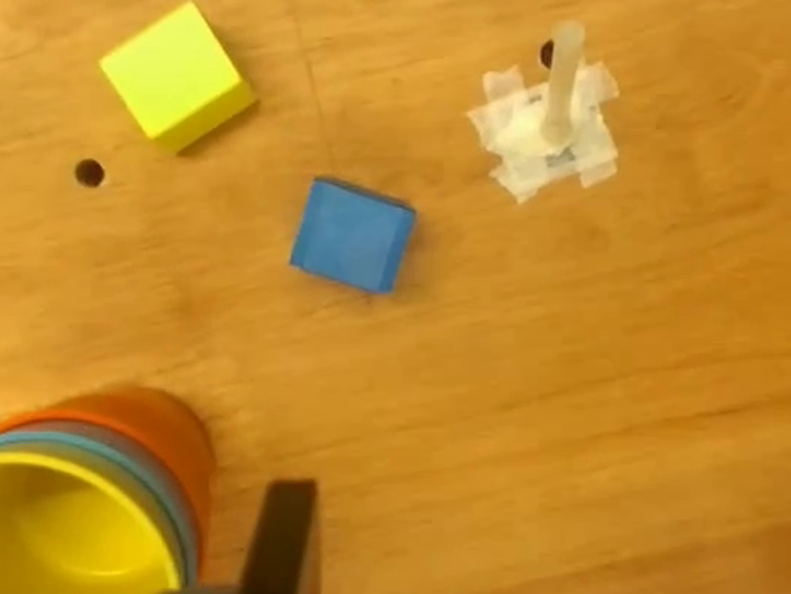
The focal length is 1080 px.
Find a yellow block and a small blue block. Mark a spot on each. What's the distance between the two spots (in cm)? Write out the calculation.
Yellow block: at (184, 91), depth ≈ 33.0 cm
Small blue block: at (355, 228), depth ≈ 34.1 cm
Gap across the image ≈ 6.6 cm
Depth gap = 34.1 − 33.0 = 1.1 cm
Distance = √(gap across the image² + depth gap²) = √(6.6² + 1.1²) = 6.7 cm
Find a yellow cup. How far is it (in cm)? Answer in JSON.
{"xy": [15, 547], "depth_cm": 34.3}
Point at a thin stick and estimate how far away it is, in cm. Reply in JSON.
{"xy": [556, 118], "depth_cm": 35.1}
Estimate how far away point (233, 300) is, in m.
0.374
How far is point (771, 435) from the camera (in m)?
0.389
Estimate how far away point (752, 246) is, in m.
0.374
